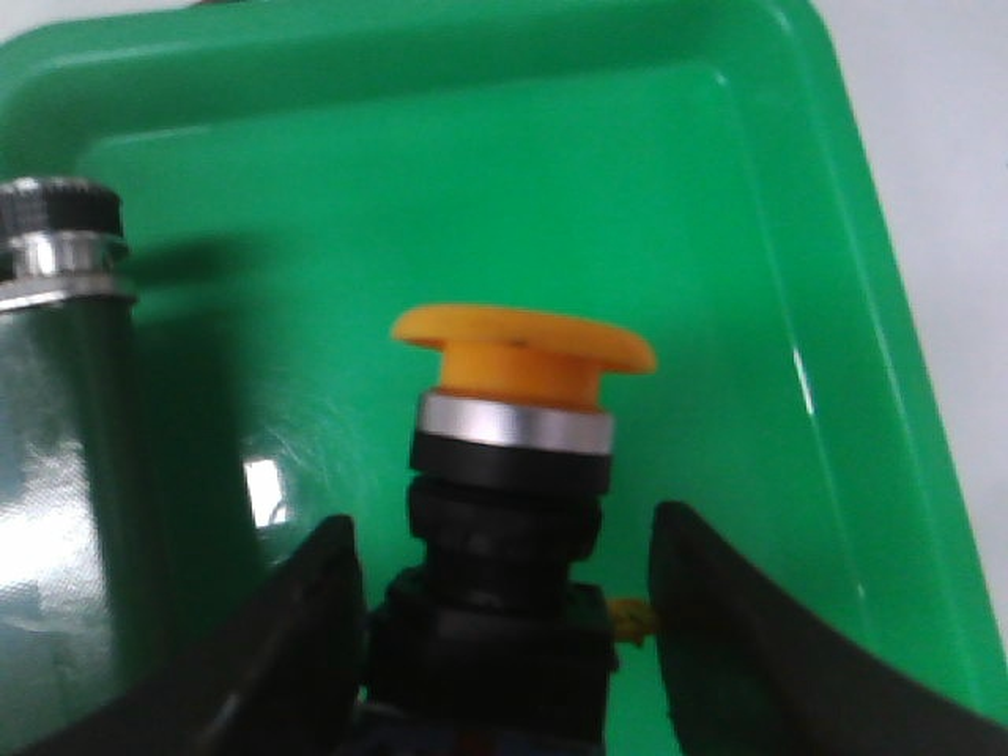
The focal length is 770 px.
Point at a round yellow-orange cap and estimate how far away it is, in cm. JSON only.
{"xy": [506, 353], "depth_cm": 10.5}
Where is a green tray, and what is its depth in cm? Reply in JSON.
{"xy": [646, 166], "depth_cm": 23.9}
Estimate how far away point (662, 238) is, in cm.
23.6
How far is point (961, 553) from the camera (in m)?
0.207
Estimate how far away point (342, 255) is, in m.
0.217
